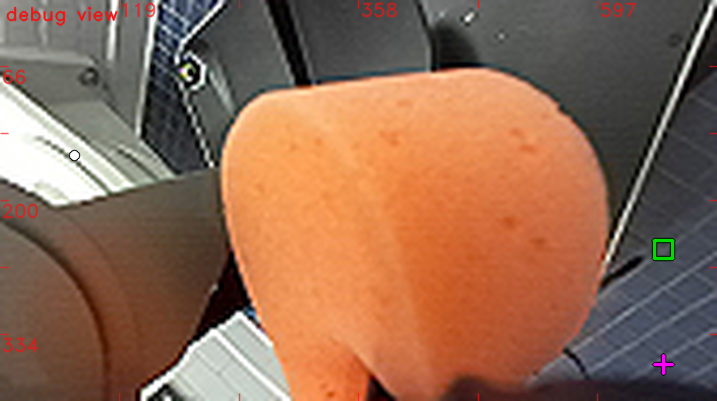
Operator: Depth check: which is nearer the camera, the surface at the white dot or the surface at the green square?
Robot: the surface at the green square
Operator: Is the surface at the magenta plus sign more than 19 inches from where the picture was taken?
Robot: yes
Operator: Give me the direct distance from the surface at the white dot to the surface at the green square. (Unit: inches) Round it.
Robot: about 39 inches
